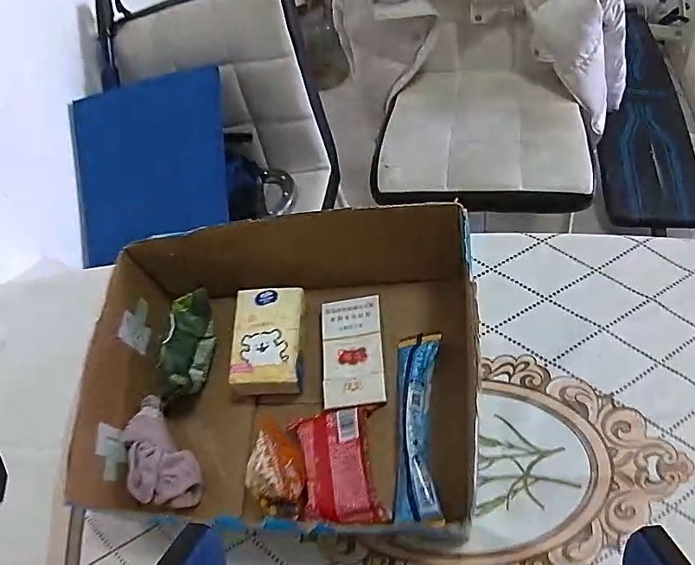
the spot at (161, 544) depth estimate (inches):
18
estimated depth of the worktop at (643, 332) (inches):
17
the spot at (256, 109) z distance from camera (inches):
39
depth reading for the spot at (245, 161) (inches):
42
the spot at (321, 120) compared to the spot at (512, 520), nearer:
spot at (512, 520)
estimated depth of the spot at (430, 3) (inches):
40
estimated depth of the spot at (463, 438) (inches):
17
